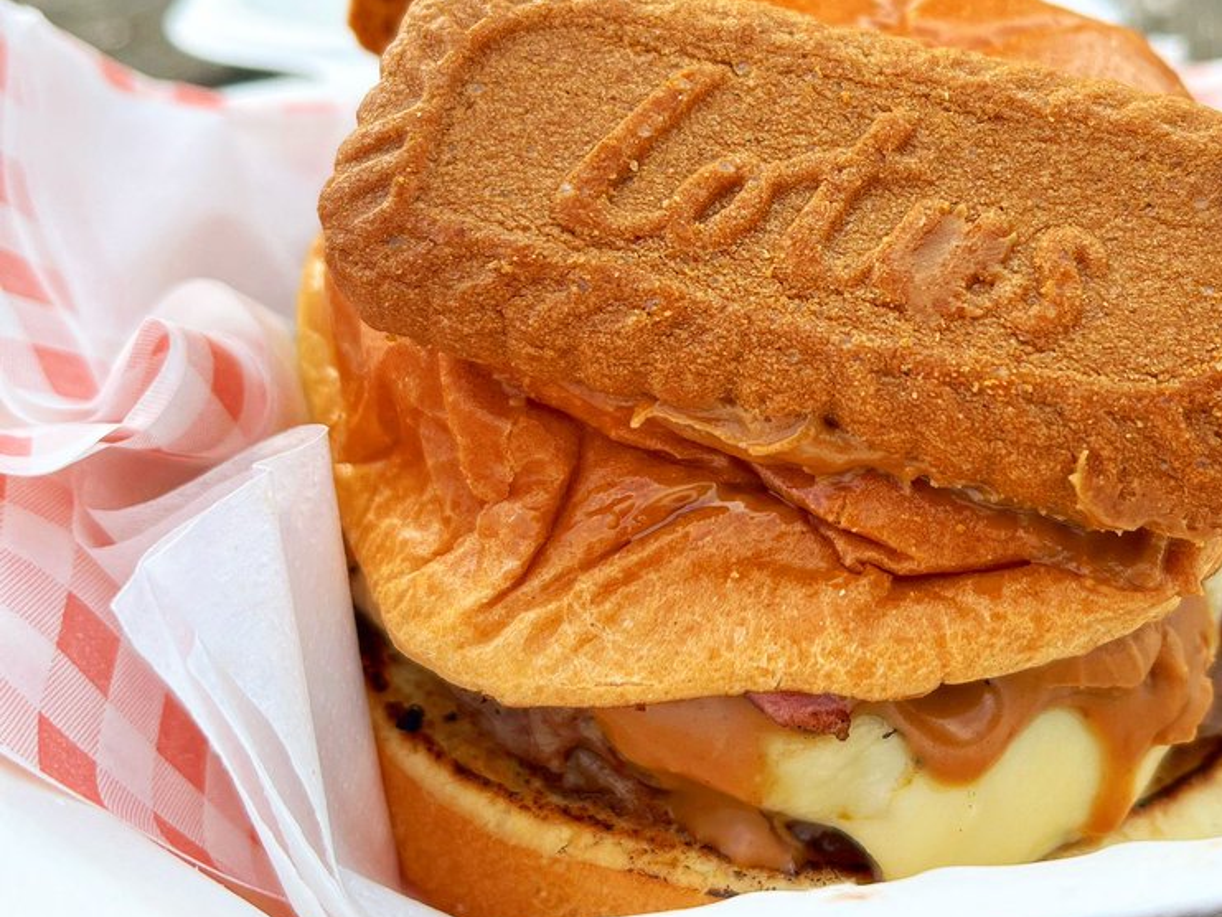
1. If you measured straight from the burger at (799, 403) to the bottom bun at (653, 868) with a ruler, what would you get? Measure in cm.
4.3 centimetres
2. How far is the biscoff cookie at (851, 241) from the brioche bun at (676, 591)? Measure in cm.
3.0 centimetres
